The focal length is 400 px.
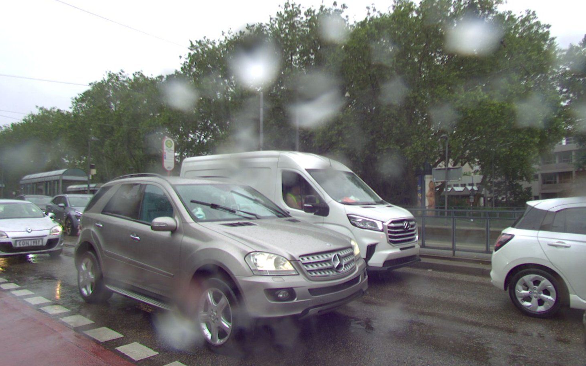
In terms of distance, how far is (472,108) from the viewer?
29652mm

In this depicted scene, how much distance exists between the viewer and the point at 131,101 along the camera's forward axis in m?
53.1

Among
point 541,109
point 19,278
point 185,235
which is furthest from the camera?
point 541,109

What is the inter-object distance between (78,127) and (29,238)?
56.7 metres

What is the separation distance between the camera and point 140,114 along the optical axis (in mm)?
53073

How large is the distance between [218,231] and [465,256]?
6351 millimetres

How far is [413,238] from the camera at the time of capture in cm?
702

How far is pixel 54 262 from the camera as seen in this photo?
9361 mm

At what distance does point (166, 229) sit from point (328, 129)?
3130 centimetres

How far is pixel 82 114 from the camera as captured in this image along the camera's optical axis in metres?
67.1

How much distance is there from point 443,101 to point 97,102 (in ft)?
175

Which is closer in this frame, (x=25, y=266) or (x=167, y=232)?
(x=167, y=232)

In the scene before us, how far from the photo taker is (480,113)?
28899mm

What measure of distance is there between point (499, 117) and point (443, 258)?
1006 inches

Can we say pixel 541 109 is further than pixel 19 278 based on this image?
Yes

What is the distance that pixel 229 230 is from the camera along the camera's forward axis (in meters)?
4.02

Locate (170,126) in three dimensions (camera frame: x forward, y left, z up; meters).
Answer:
(43.80, 13.29, 5.96)

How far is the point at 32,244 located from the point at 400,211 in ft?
27.2

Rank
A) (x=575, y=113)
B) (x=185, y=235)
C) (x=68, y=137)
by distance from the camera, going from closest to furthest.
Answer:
(x=185, y=235)
(x=575, y=113)
(x=68, y=137)

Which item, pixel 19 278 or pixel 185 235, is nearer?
pixel 185 235

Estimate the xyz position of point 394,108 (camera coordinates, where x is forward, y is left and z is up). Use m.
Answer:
(34.10, -8.63, 6.19)

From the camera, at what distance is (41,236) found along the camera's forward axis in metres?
9.55

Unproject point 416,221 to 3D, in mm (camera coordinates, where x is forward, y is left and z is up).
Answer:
(7121, -2205, -667)
